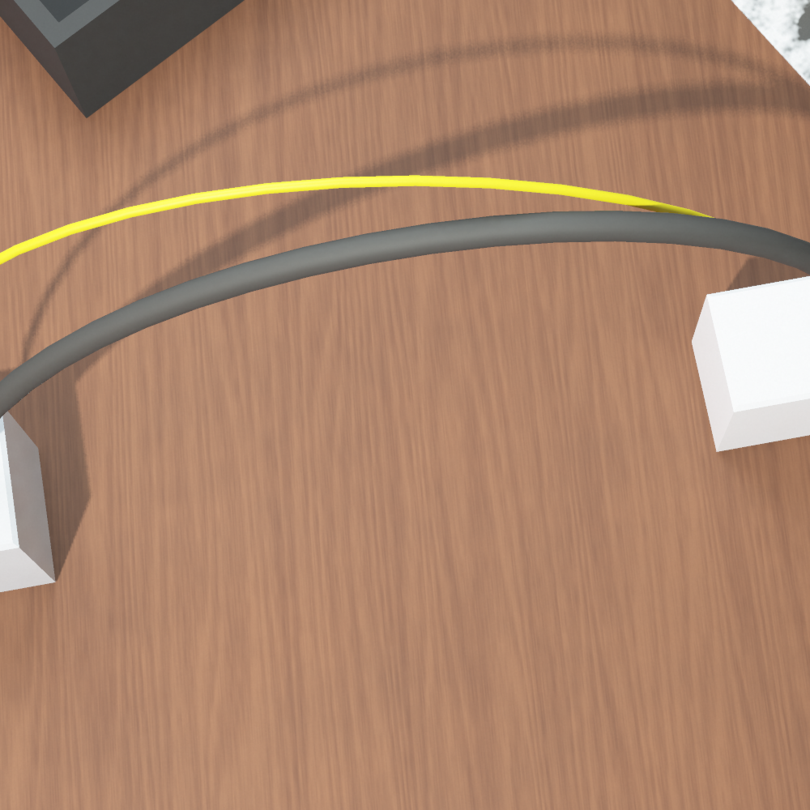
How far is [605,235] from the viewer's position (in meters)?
0.697

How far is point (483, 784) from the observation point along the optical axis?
873 mm

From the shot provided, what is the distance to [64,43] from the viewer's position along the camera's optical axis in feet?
2.937

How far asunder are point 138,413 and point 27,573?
0.094 m

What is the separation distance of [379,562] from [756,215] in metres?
0.238

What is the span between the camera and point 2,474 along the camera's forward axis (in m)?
0.838

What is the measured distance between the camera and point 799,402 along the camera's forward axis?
849 millimetres

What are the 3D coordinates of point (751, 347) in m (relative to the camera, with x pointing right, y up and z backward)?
(0.145, 0.024, -0.850)

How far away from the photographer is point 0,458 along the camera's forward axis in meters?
0.840

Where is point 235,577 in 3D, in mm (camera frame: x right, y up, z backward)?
(-75, -76, -902)

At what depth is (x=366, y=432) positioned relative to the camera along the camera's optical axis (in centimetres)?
91.8

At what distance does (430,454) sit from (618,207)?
14.6 centimetres

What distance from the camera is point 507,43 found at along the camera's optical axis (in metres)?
0.969

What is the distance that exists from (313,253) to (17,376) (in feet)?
0.466

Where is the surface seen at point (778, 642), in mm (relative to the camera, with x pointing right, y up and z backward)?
(163, -103, -885)

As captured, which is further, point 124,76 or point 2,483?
point 124,76

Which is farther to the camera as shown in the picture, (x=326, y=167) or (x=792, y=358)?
(x=326, y=167)

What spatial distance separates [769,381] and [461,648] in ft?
0.582

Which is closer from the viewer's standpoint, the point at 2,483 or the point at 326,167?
the point at 2,483

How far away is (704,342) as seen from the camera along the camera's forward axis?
34.95 inches

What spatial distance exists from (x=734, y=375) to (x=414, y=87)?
0.224 m
